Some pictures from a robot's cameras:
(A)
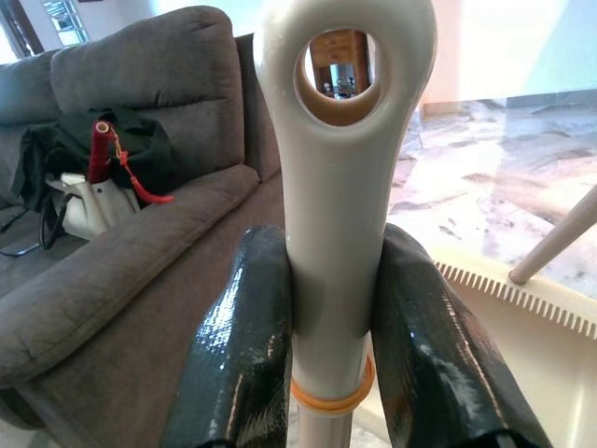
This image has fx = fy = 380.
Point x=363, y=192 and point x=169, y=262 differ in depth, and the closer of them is point x=363, y=192.
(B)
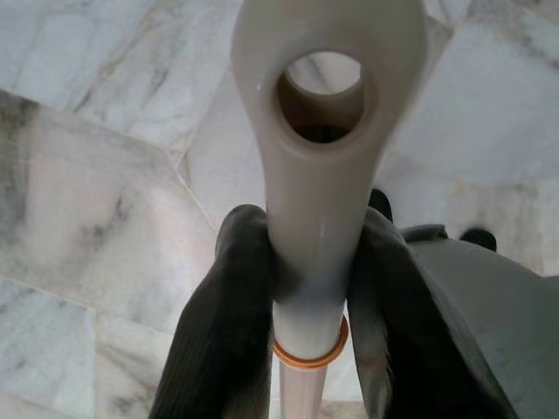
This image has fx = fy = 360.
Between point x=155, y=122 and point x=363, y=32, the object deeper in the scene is point x=155, y=122.
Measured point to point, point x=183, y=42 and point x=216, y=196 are 0.27 metres apart.
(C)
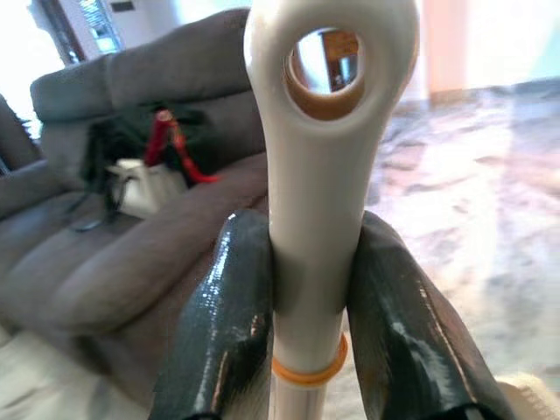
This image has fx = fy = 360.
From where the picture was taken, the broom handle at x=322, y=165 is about 0.06 metres away.
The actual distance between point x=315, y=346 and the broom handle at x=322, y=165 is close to 0.06 metres.
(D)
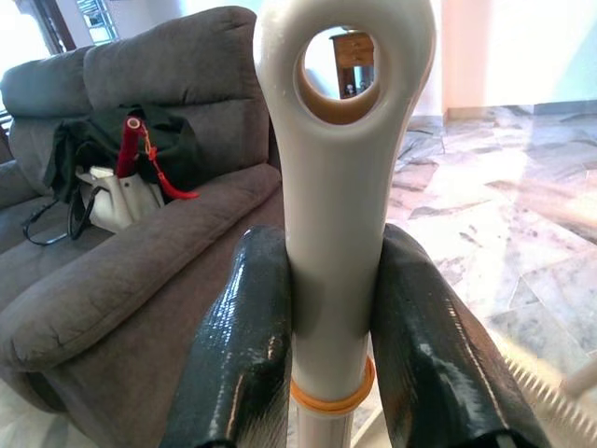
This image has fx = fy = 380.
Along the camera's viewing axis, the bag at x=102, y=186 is 0.92 metres out.
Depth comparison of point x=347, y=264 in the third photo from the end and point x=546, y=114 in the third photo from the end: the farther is point x=546, y=114 in the third photo from the end.
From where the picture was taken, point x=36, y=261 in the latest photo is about 0.94 metres away.
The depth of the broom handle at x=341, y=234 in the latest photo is 0.07 metres.
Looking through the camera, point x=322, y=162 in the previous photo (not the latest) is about 0.06 metres away.
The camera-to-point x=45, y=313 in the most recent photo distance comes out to 0.59 metres.
